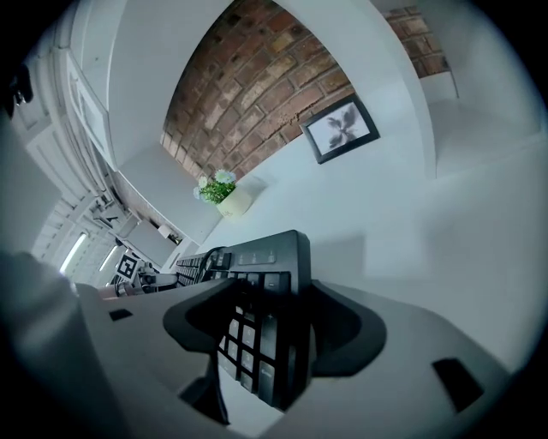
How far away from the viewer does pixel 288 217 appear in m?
0.240

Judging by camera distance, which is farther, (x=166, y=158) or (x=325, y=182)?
(x=166, y=158)

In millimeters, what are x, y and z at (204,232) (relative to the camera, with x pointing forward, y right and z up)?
(547, -319, -72)

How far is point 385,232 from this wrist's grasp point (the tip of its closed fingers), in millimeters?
124

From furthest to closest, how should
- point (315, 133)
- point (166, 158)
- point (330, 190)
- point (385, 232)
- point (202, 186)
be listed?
point (166, 158)
point (202, 186)
point (315, 133)
point (330, 190)
point (385, 232)

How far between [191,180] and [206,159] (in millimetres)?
126

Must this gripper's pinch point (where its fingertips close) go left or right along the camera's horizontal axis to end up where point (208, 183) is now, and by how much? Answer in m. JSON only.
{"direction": "left", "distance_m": 0.194}

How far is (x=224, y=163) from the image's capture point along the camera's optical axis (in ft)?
1.744

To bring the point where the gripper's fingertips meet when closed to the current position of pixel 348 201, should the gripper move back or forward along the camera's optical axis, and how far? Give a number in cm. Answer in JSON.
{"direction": "forward", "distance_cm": 5.8}

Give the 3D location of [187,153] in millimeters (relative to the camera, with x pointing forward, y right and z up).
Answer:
(544, -439, 319)

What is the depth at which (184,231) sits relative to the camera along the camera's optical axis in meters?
0.482

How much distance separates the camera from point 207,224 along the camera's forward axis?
569mm

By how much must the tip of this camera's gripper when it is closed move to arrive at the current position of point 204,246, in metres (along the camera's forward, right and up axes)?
(0.385, -0.282, -0.069)

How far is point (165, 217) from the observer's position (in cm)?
43.4

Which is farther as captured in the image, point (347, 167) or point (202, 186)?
point (202, 186)

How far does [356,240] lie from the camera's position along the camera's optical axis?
0.124m

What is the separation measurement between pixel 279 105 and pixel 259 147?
16.0 centimetres

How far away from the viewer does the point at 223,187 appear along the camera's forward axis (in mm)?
379

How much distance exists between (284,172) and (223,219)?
35.9 cm

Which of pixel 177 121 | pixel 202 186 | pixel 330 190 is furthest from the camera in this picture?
pixel 177 121

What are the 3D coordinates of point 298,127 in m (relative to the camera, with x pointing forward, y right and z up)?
(0.347, 0.074, 0.275)

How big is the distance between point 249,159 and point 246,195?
0.566ft

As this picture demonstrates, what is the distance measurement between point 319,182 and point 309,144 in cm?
13.3

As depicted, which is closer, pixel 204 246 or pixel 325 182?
pixel 325 182

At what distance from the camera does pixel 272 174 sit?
0.417 meters

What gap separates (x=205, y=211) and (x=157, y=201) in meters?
0.220

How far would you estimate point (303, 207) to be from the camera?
0.749 ft
